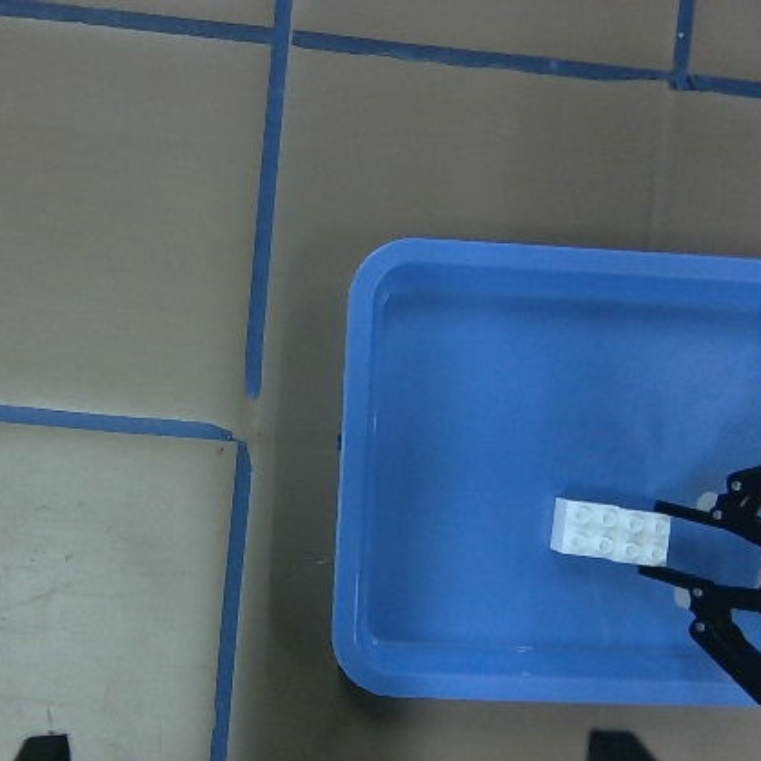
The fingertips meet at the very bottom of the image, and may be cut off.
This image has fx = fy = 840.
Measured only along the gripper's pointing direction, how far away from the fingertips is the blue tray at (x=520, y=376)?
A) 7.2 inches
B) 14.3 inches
B
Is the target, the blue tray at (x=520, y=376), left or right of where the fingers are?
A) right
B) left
A
